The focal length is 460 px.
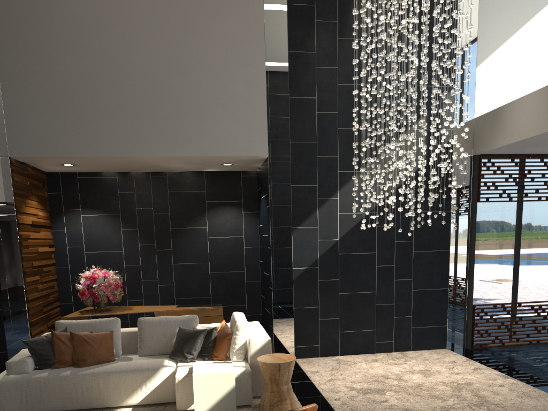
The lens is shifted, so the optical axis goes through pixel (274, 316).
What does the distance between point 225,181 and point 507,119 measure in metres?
4.01

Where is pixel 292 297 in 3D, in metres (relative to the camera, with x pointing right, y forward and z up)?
(0.26, 6.47, 0.26)

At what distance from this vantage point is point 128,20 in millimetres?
5613

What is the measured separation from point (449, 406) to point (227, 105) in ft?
14.8

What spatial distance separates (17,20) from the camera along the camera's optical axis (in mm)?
5439

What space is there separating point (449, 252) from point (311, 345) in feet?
7.98

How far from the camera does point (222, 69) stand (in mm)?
5864

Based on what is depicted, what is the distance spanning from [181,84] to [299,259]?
2.68m

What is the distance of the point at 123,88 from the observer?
18.8 feet

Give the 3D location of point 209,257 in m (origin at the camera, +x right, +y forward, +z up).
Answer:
(-1.05, 7.48, 0.96)

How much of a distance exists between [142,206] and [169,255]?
85cm

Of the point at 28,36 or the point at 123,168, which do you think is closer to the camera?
the point at 28,36

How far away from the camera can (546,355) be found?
255 inches

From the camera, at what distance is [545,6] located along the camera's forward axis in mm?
6364

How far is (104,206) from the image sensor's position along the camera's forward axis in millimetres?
7118

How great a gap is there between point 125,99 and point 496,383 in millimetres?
5621

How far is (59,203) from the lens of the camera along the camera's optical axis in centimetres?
701

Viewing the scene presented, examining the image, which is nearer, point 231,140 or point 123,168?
point 231,140

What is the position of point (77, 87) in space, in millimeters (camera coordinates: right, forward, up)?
(-2406, 5646, 2800)

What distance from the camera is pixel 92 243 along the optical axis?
7.18 metres

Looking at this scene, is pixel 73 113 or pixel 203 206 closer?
pixel 73 113
